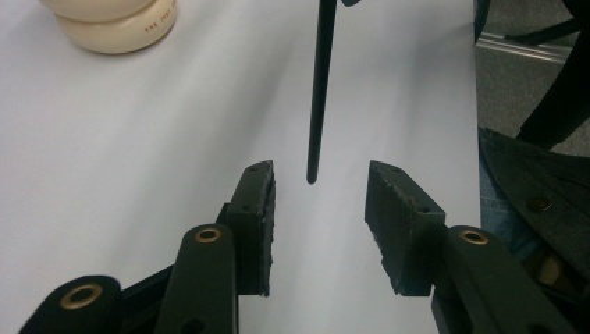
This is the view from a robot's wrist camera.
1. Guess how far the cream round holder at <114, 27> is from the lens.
Maybe 240 mm.
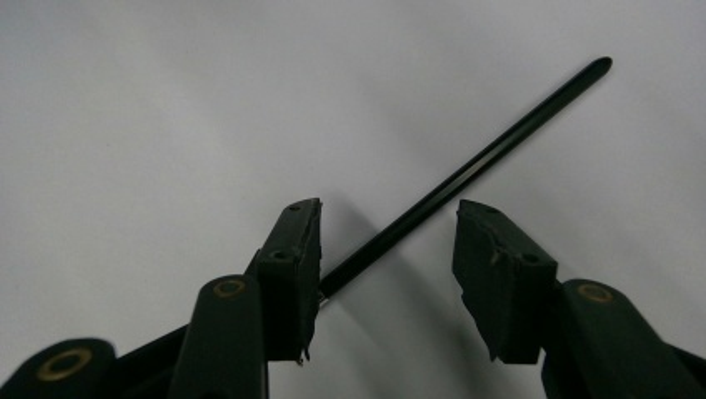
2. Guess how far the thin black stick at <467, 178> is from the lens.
Maybe 109 mm.
